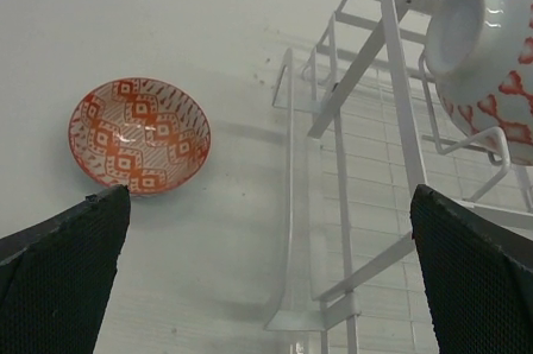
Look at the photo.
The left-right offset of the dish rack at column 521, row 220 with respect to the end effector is 126 millimetres to the right.
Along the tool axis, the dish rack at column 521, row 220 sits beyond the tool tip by 45 millimetres.
